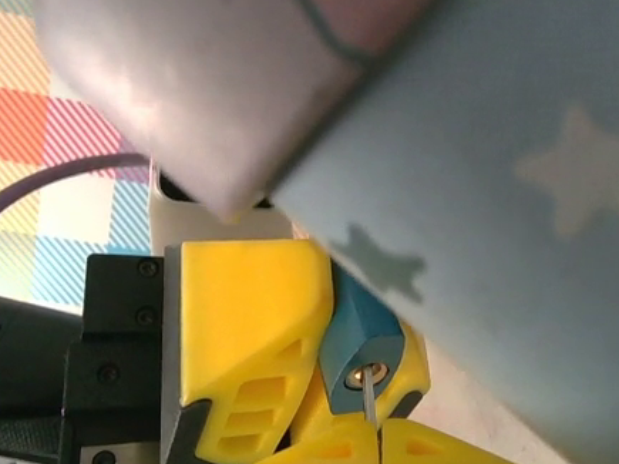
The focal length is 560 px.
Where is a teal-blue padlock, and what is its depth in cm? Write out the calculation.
Pixel: (363, 340)
Edges: (324, 337), (403, 349)
Apparent span = sqrt((403 - 324)**2 + (349 - 337)**2) = 80 px
Real span ~ 1.5 cm
Distance = focal length * real span / apparent span = 560 * 1.5 / 80 = 10.5 cm
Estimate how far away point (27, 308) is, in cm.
21.8
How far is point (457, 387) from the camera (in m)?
0.347
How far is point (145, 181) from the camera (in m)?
0.728
